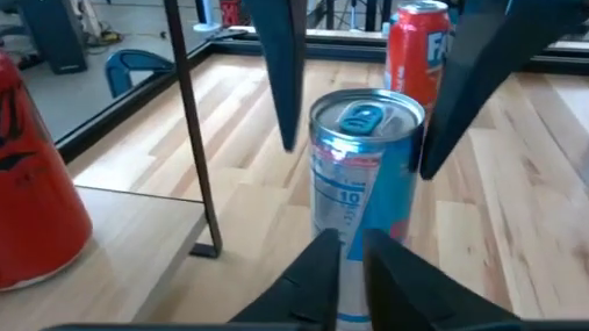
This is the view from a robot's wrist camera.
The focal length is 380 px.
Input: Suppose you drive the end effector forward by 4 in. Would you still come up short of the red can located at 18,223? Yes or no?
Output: no
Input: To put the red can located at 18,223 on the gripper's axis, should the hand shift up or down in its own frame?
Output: down
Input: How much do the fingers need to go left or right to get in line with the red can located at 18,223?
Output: left by 6.1 in
